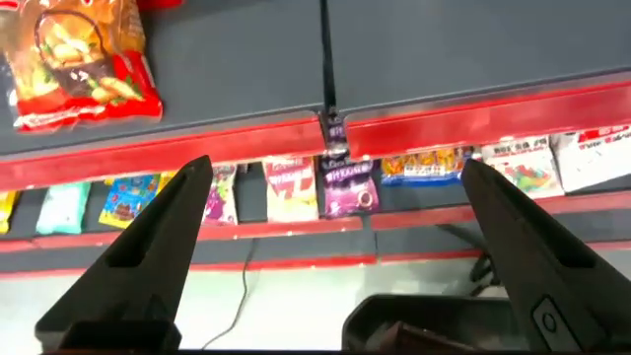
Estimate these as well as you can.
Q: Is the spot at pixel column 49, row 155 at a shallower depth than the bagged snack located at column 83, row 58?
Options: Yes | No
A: No
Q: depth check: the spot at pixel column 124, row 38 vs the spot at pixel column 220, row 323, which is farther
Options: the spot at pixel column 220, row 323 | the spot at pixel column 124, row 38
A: the spot at pixel column 220, row 323
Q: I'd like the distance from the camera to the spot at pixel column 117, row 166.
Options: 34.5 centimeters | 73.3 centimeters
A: 34.5 centimeters
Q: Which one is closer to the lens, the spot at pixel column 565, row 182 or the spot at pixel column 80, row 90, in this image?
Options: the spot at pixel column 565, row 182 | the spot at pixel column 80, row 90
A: the spot at pixel column 80, row 90
